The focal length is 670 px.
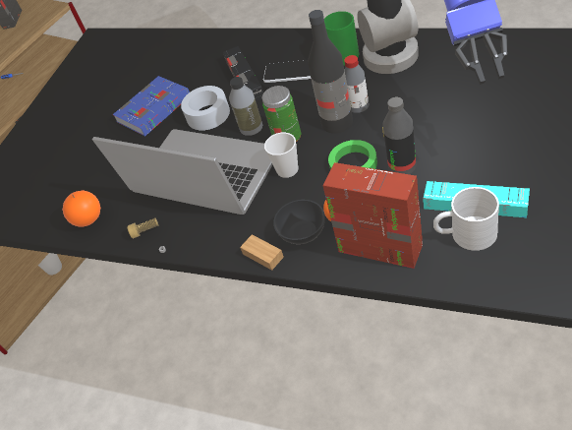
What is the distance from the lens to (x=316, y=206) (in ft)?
4.602

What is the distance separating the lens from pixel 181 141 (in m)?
1.668

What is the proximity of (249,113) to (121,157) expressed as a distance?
323 millimetres

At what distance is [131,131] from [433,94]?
771 mm

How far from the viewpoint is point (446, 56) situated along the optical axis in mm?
1686

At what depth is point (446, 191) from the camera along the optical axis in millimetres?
1364

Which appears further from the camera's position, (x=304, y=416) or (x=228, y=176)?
(x=304, y=416)

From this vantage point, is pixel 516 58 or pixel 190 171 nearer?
pixel 190 171

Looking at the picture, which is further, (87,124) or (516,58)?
(87,124)

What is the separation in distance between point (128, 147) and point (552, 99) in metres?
0.939

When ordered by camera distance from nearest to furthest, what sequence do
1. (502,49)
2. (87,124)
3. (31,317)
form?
(502,49) < (87,124) < (31,317)

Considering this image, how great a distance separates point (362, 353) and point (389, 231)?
0.882m

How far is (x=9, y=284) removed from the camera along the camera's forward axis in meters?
2.270

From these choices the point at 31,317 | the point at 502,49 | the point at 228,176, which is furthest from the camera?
the point at 31,317

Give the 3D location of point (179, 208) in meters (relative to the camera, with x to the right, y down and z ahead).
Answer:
(-0.243, -0.016, 1.537)

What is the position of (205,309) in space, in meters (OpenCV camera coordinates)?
(-0.268, 0.316, 2.254)

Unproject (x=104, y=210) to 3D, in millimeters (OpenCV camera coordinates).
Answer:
(-427, -12, 1583)

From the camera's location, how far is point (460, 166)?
4.737 feet

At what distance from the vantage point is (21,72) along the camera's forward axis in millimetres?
2230

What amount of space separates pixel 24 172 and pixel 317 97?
2.603 ft

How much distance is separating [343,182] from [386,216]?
0.325 feet

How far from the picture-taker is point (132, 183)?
1.561 m

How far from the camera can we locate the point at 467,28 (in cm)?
119.8
